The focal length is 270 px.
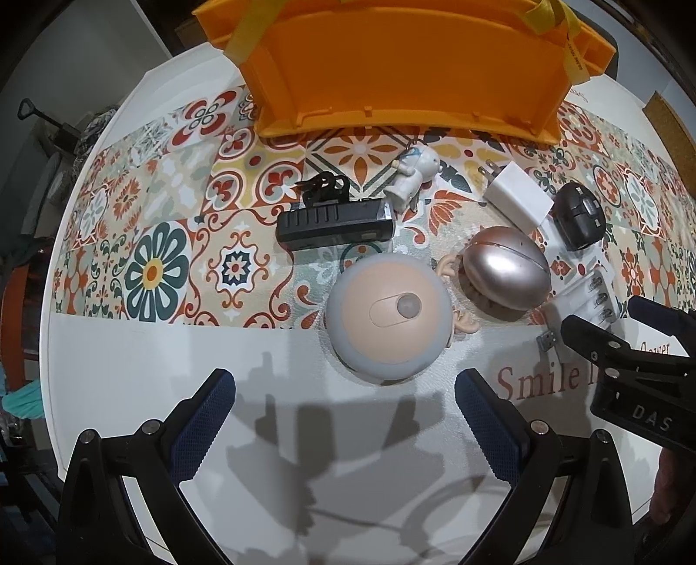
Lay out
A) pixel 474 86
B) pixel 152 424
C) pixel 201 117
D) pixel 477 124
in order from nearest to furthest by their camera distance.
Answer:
pixel 152 424 < pixel 474 86 < pixel 477 124 < pixel 201 117

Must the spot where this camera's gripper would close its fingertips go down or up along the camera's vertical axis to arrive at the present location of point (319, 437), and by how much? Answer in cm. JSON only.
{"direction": "down", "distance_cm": 5.7}

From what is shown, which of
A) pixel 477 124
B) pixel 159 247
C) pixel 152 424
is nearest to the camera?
pixel 152 424

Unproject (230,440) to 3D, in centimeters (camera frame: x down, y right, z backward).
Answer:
(10.5, -8.3, -16.0)

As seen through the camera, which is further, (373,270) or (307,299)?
(307,299)

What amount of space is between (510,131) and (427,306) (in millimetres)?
185

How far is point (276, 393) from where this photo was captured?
0.538ft

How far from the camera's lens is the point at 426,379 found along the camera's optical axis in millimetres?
156

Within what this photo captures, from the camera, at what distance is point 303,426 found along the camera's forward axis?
0.518 feet

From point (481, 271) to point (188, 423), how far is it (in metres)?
0.160

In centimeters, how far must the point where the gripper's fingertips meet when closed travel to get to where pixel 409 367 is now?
3.5

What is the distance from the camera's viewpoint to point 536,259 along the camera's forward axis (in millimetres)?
133

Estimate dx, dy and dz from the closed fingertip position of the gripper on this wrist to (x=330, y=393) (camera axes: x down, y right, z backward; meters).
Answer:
(0.026, -0.009, -0.030)

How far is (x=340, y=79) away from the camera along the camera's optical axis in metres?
0.150

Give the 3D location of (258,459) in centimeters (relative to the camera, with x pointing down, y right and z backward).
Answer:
(11.5, -6.1, -15.6)

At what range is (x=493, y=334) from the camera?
6.13 inches

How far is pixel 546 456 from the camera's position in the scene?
0.049 m

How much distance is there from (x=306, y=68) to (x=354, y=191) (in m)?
0.102

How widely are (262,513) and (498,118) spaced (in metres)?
0.382

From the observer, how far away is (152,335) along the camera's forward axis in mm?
183

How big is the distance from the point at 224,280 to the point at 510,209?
0.216 meters

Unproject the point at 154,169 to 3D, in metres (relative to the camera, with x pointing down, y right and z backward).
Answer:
(-0.145, -0.219, -0.225)

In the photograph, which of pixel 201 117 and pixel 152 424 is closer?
pixel 152 424

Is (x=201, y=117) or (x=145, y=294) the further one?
(x=201, y=117)

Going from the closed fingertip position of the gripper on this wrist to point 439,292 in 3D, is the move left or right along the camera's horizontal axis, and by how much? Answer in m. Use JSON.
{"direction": "right", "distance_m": 0.050}

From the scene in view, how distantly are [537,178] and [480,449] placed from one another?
0.222m

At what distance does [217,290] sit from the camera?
0.599ft
